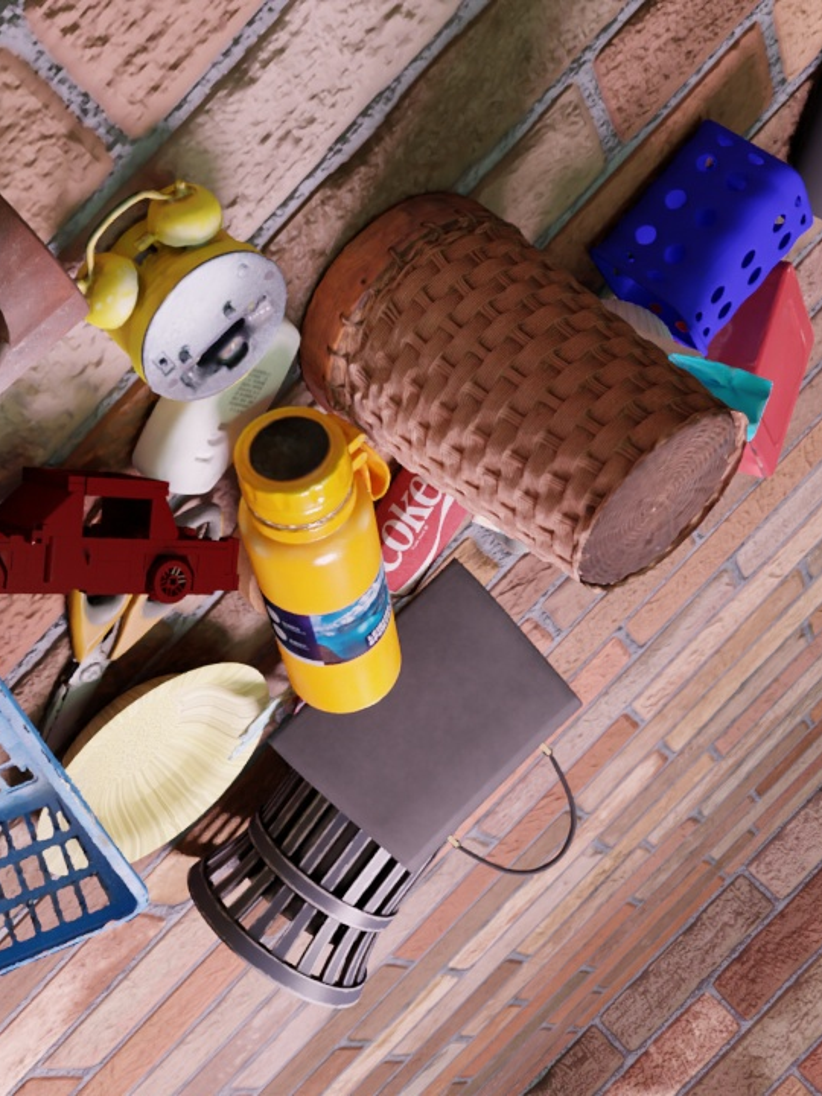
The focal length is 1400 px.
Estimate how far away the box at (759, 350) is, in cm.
102.3
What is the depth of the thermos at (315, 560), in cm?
82.4
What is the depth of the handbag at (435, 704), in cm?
95.6
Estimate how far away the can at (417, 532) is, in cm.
94.2
